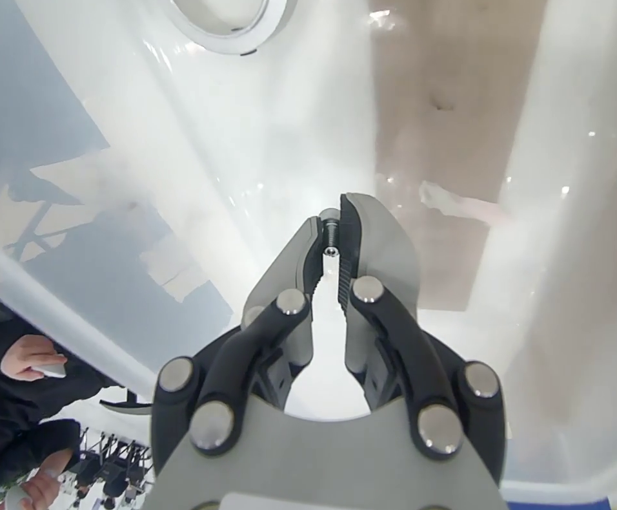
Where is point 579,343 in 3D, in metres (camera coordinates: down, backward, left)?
(0.048, -0.161, -0.147)

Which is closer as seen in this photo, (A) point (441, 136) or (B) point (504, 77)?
(B) point (504, 77)

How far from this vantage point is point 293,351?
91 mm

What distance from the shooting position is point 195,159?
15.7cm

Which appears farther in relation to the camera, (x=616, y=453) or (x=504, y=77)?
(x=616, y=453)

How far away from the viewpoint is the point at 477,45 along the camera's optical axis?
96mm

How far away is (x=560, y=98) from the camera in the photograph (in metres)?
0.10

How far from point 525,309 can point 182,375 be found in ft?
0.70

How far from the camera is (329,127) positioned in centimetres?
13.1

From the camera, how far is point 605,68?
93 millimetres

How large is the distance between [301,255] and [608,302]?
145 millimetres

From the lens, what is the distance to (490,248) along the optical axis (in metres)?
0.17

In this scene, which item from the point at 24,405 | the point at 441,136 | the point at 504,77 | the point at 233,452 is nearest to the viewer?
the point at 233,452

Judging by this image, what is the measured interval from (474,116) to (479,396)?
0.337 feet

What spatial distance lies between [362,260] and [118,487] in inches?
227.53

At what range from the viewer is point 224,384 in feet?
0.23

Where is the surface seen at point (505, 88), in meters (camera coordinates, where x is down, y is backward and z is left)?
(-0.063, -0.105, -0.075)

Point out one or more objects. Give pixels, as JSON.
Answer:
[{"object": "clear tray", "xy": [208, 160]}]
